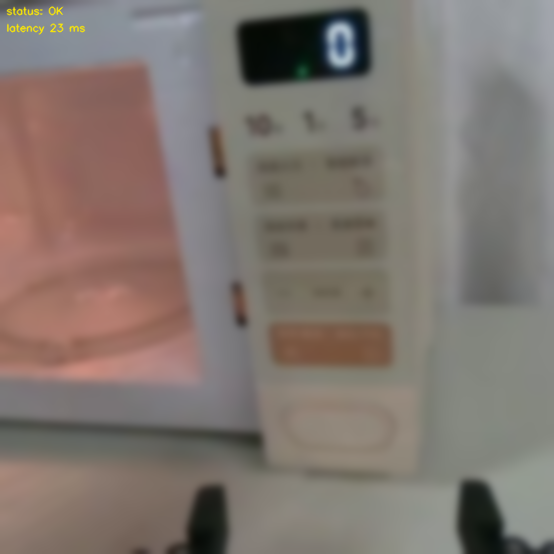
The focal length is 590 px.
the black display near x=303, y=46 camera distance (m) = 0.228
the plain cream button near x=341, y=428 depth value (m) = 0.295
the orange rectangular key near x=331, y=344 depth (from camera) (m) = 0.278
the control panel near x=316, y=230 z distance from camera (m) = 0.256
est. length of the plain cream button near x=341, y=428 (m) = 0.057
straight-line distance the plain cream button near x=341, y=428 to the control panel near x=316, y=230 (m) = 0.103
